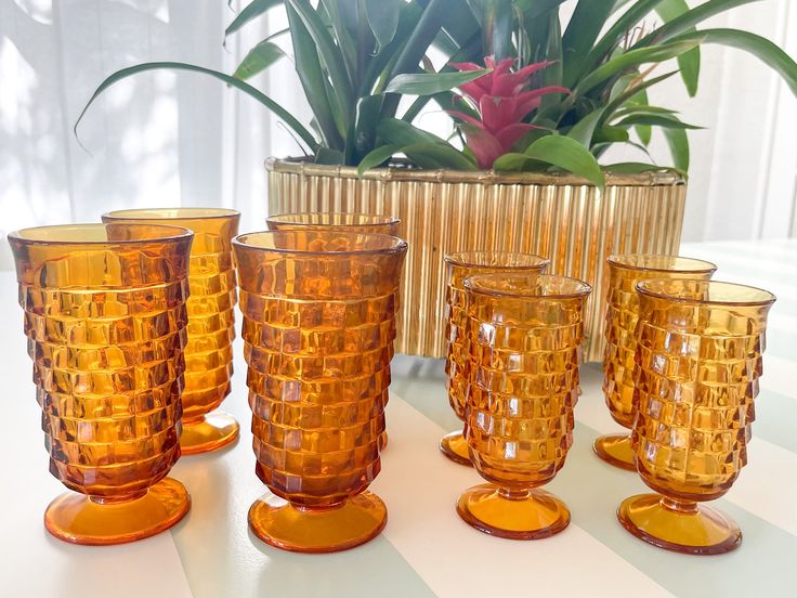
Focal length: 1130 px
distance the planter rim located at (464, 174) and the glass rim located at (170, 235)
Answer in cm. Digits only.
24.5
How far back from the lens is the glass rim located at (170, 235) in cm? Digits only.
58.2
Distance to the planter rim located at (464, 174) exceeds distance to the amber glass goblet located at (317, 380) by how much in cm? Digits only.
21.6
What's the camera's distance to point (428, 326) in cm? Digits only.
79.3
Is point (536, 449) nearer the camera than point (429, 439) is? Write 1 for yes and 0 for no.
1
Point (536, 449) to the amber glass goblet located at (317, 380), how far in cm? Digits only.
11.5
